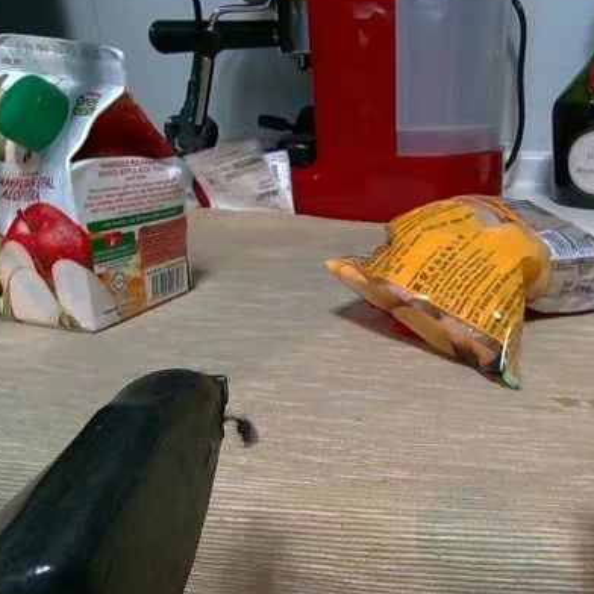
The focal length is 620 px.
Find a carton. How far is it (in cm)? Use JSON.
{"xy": [75, 188], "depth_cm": 23.9}
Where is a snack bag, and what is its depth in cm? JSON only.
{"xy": [467, 273], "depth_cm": 22.9}
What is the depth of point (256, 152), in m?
0.48
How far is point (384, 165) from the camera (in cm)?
46.8
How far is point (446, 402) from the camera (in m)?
0.20
